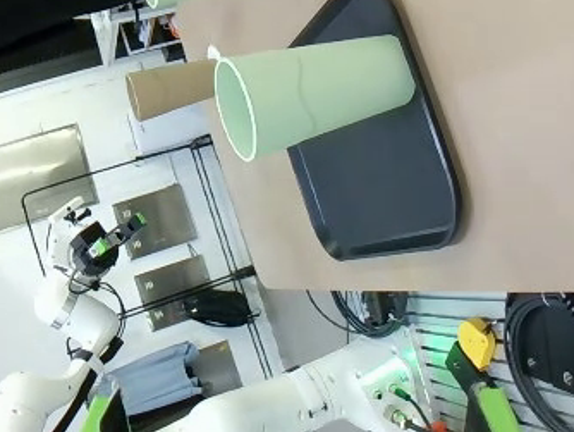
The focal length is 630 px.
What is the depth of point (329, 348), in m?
3.547
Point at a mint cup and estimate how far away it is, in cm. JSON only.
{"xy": [279, 98], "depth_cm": 47.1}
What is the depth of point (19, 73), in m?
4.062
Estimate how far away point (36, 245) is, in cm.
391.7
